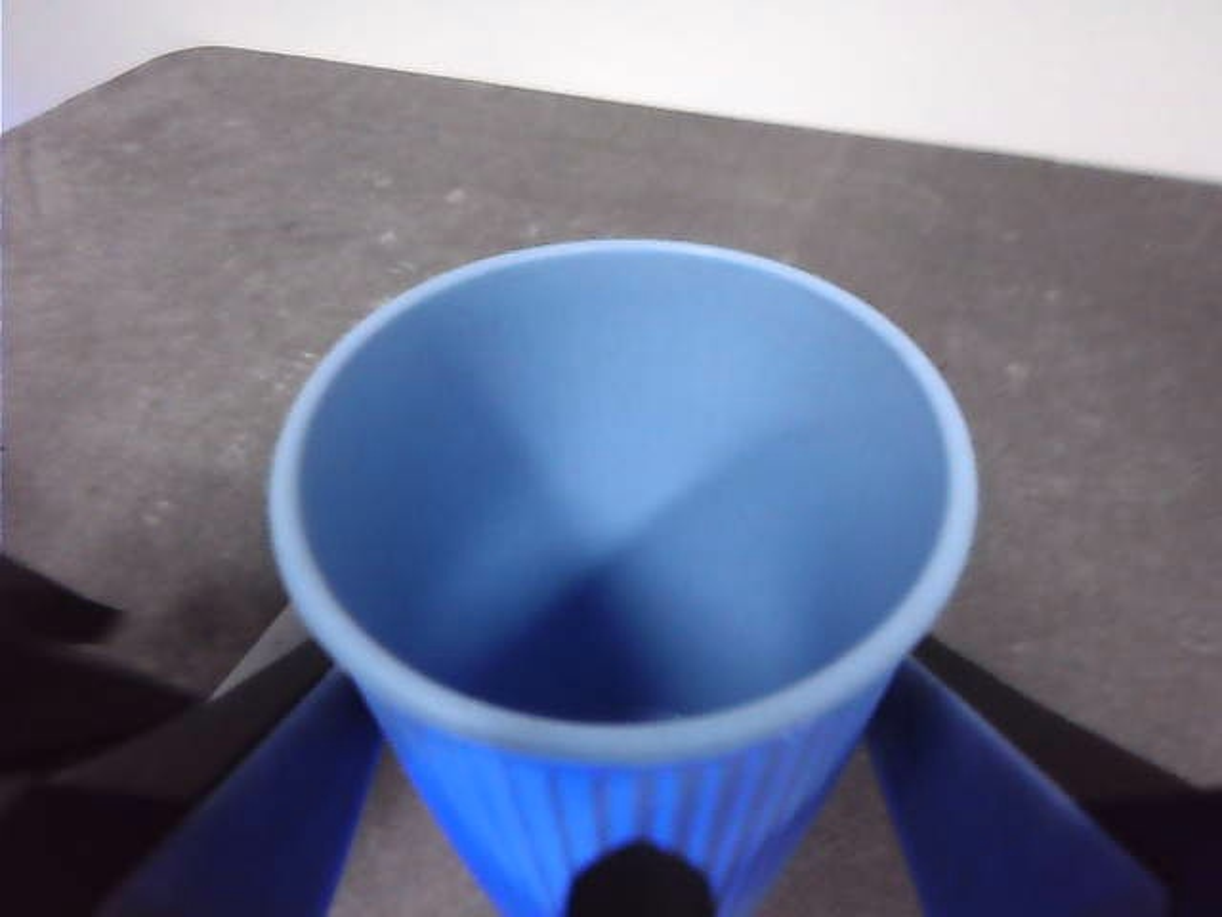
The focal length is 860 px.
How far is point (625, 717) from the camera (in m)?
0.172
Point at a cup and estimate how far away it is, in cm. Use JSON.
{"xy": [625, 505], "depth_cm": 14.3}
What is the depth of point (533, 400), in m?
0.126
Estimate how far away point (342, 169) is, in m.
0.671
